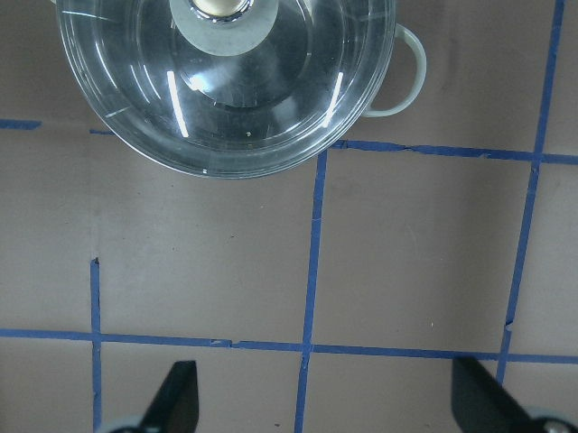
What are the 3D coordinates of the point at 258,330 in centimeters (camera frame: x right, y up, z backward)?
(-3.8, -13.4, -49.2)

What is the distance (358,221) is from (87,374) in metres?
0.37

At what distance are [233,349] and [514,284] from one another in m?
0.34

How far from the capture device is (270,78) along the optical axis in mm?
414

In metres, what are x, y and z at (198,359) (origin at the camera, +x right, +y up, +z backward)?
(-0.110, -0.169, -0.497)

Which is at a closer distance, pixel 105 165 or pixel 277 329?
pixel 105 165

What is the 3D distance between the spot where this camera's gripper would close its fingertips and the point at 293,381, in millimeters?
372

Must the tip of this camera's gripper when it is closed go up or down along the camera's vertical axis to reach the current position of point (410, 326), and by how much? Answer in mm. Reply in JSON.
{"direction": "down", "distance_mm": 72}

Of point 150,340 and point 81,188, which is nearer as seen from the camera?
point 81,188

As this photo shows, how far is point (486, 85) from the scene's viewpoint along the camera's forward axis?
0.45m

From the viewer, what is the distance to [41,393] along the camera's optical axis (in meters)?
0.50

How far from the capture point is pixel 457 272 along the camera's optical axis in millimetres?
485

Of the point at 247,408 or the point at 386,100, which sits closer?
the point at 386,100

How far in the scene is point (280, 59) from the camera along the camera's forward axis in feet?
1.35

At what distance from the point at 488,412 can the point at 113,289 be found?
445mm

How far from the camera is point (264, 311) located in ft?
1.60

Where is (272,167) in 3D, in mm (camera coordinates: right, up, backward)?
(-15, 38, -328)

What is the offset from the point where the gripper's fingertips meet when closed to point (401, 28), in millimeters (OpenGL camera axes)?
(73, 203, -163)

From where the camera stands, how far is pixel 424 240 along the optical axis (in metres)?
0.48

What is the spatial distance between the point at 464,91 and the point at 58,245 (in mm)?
477

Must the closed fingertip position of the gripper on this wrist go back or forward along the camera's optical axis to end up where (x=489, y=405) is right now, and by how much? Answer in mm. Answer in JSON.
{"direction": "back", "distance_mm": 43}

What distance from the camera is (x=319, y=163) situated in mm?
460

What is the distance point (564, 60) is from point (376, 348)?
0.38 m

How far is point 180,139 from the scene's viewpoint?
338 mm

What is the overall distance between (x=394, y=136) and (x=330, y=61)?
112mm
